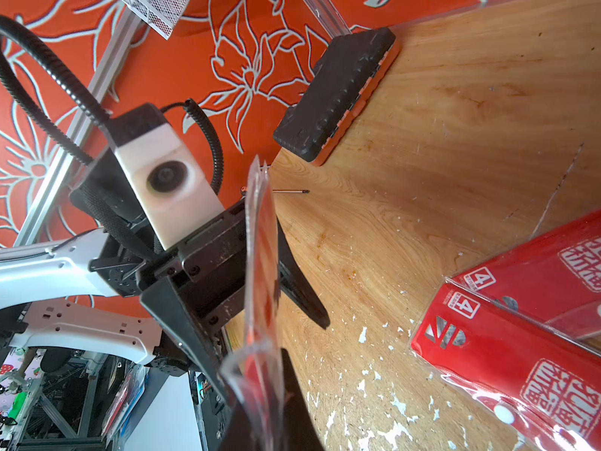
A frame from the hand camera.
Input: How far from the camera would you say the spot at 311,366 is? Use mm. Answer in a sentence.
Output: It's 380 millimeters away.
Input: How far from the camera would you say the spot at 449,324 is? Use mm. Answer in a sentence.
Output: It's 278 millimeters away.
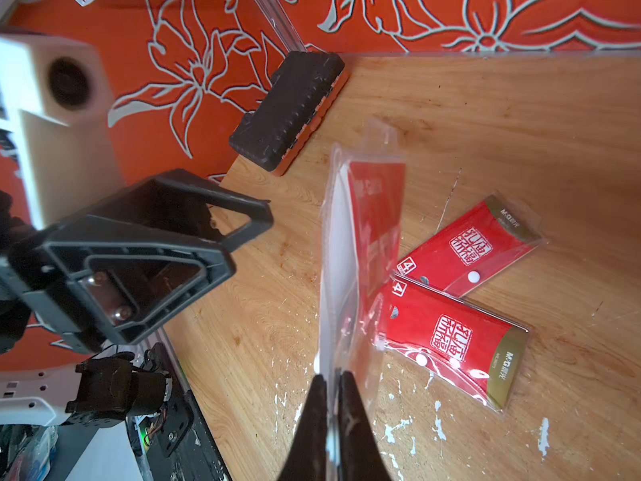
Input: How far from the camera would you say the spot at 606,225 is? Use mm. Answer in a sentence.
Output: It's 264 millimeters away.
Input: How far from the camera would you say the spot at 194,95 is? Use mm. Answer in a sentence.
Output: It's 651 millimeters away.
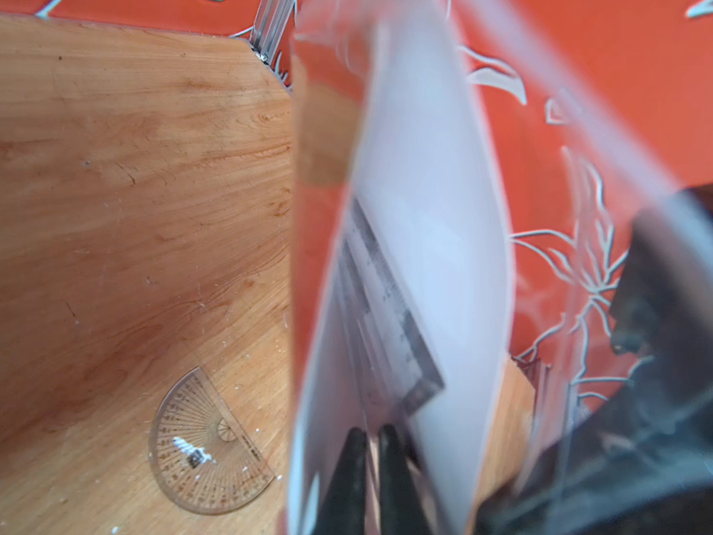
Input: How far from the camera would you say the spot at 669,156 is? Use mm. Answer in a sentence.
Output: It's 363 millimeters away.
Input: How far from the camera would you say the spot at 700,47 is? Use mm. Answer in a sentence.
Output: It's 316 millimeters away.
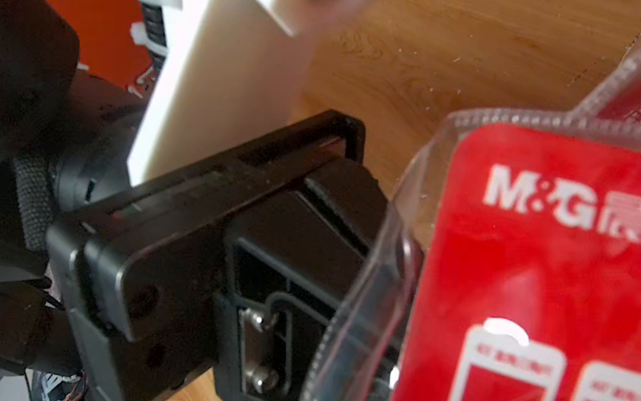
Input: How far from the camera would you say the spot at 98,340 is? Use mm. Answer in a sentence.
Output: It's 109 millimeters away.
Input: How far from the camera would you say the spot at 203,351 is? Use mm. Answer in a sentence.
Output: It's 125 millimeters away.
